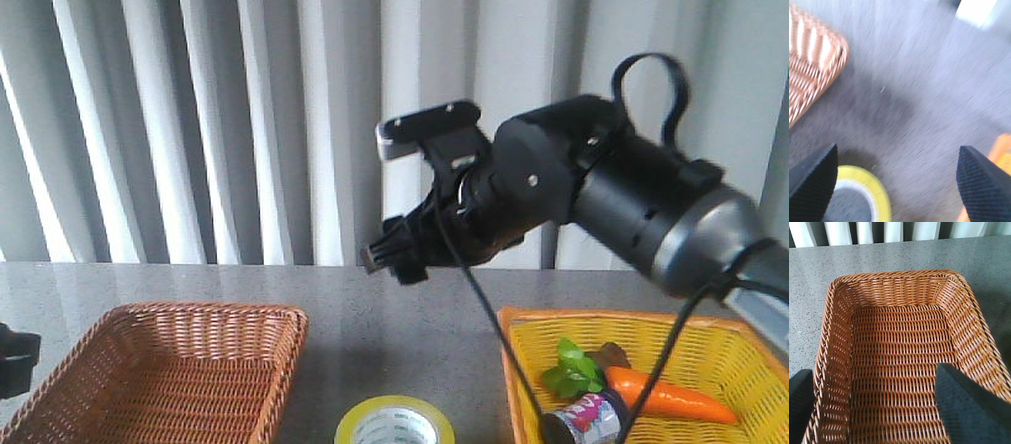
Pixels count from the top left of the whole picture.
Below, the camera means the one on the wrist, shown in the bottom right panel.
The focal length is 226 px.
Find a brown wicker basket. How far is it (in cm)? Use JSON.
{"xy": [836, 296], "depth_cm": 40.1}
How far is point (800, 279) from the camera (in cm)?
52.3
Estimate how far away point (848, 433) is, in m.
0.303
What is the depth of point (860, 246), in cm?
60.1
